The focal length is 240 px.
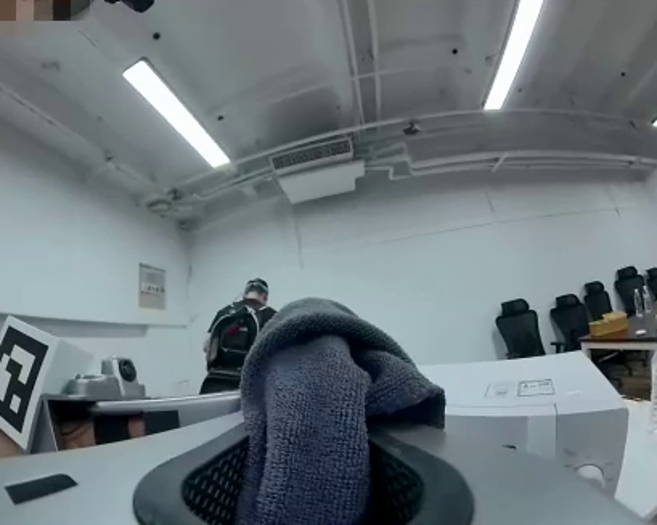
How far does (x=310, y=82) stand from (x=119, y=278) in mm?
2916

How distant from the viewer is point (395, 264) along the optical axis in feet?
9.68

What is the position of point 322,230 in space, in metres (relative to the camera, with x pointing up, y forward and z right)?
(0.426, 3.221, -0.082)

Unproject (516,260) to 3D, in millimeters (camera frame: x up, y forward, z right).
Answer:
(74, 2697, 2360)

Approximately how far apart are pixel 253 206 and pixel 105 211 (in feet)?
6.36

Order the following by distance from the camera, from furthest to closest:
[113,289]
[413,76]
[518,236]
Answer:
[518,236]
[413,76]
[113,289]

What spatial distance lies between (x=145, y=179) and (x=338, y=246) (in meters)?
2.46

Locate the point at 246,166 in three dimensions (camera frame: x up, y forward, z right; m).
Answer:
(1.252, 2.936, -1.022)

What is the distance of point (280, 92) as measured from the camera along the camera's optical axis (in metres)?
2.21

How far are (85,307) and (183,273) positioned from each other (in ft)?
5.27

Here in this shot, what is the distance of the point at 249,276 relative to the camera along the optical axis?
3198 mm

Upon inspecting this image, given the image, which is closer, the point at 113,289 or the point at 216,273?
the point at 113,289

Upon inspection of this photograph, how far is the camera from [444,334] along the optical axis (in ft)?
8.61

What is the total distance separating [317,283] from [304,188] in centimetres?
117.3

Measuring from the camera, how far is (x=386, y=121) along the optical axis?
2242 millimetres

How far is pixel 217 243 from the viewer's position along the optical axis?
3425mm

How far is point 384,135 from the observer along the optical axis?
9.142 ft

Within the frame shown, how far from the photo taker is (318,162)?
102.40 inches

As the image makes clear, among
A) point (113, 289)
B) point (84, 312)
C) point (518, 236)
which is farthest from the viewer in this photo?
point (518, 236)

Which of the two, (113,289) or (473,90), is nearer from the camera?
(113,289)

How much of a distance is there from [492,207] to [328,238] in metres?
2.21

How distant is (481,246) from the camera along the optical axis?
2829mm

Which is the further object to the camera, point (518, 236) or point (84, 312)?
point (518, 236)
